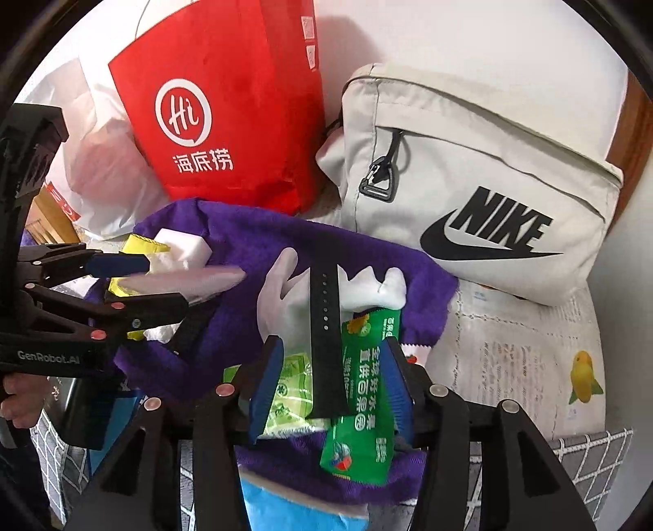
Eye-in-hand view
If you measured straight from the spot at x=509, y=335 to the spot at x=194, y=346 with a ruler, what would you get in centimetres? 30.1
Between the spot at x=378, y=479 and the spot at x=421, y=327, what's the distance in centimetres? 10.6
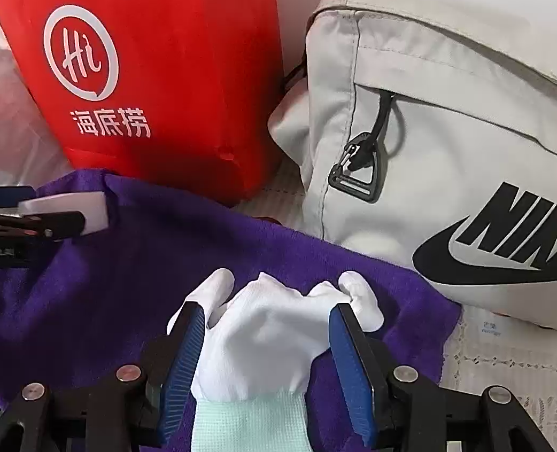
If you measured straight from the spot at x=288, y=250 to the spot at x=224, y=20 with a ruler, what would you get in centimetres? 15.4
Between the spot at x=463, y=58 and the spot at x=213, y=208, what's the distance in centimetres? 19.3
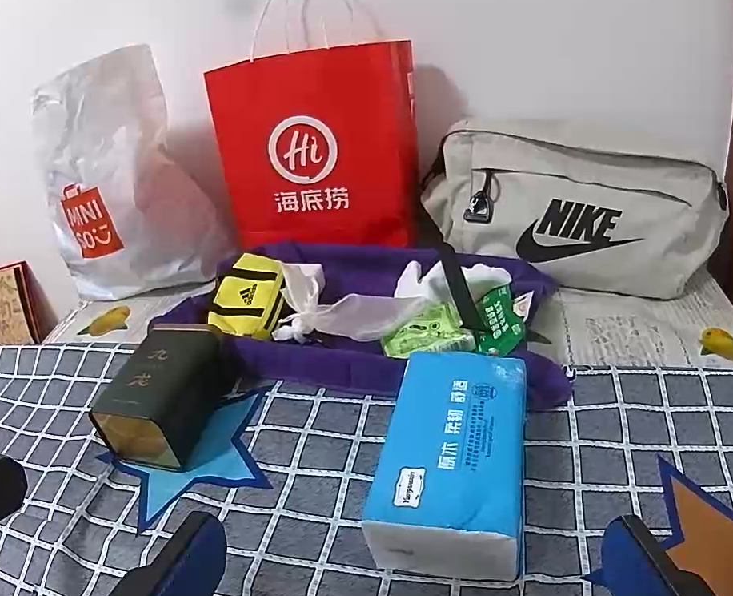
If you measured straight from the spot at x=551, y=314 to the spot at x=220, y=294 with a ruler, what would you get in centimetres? 34.9
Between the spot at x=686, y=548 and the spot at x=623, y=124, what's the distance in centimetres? 56.9
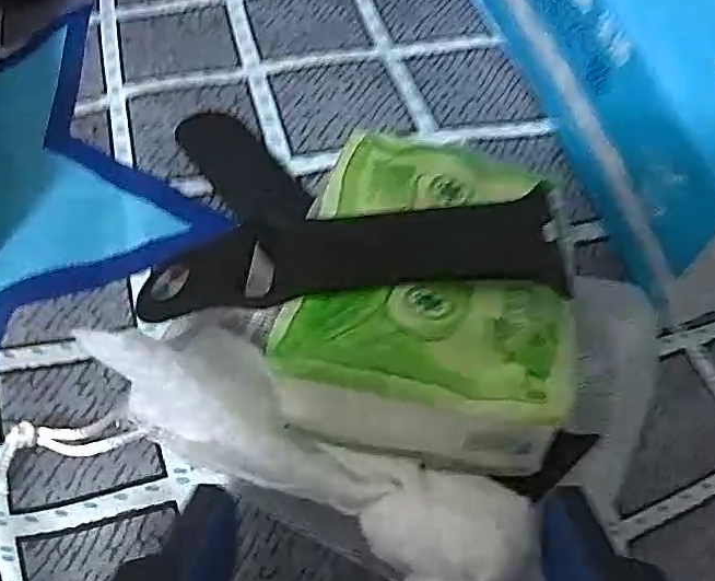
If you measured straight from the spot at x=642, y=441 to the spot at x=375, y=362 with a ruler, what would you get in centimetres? 7.4
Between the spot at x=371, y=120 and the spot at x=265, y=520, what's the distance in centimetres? 11.4
